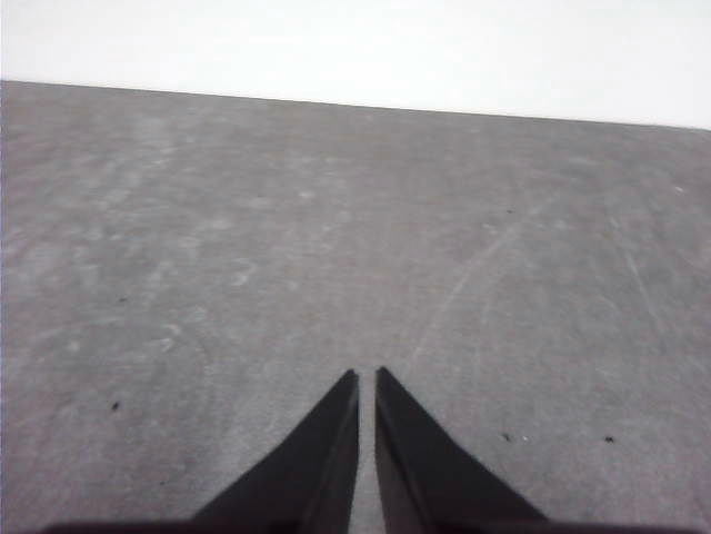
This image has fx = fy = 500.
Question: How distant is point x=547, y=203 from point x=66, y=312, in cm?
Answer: Around 40.4 cm.

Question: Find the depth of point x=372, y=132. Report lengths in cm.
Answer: Approximately 60.4 cm.

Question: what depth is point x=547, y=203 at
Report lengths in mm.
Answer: Roughly 478 mm from the viewpoint.

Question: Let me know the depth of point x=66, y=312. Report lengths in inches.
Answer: It's about 12.1 in away.

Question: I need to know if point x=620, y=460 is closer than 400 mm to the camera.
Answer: yes

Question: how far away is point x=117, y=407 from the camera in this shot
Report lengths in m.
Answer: Around 0.251 m.

